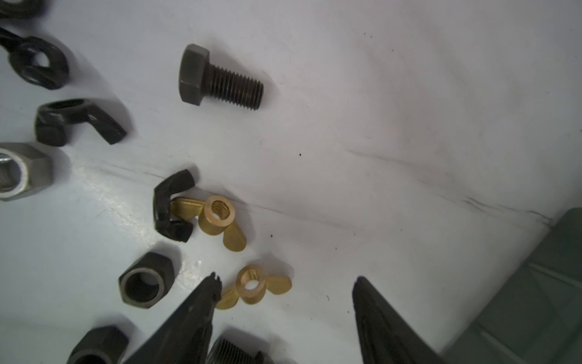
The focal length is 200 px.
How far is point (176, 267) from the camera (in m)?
0.13
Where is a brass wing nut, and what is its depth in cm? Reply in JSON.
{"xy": [203, 209], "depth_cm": 11.0}
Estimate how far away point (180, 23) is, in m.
0.11
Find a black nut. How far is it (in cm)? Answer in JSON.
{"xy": [146, 281], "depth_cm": 11.8}
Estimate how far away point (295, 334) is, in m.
0.14
